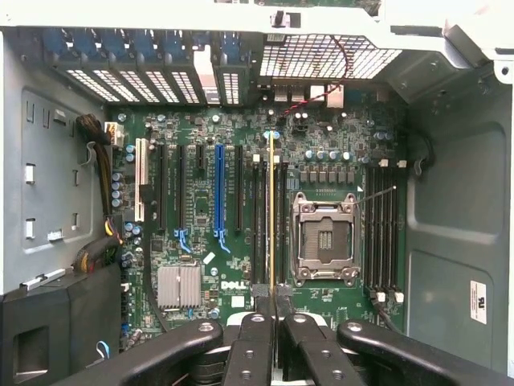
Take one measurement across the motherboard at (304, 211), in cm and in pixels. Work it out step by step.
True size ~ 30.8 cm
Endpoints: (123, 221), (404, 207)
Size in the image = sqrt((404 - 123)**2 + (221 - 207)**2) = 281 px
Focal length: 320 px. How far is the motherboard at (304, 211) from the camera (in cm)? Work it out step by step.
Distance from the camera = focal length * true size / size in the image = 320 * 30.8 / 281 = 35.1 cm
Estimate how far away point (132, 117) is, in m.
0.338
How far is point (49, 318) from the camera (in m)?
0.212
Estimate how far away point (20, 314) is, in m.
0.197
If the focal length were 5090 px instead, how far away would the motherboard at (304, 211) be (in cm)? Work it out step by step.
Distance from the camera = focal length * true size / size in the image = 5090 * 30.8 / 281 = 557.9 cm
